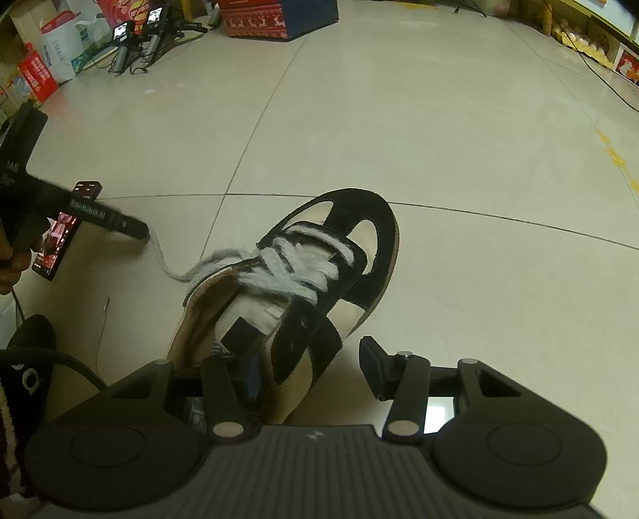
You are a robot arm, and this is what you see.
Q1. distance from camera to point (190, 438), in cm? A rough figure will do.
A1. 5 cm

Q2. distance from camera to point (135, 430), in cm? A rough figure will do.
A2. 5 cm

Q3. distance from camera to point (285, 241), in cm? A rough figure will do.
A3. 19 cm

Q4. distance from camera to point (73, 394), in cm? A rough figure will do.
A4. 22 cm

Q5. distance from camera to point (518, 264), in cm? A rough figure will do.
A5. 23 cm

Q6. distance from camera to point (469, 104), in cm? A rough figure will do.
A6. 35 cm

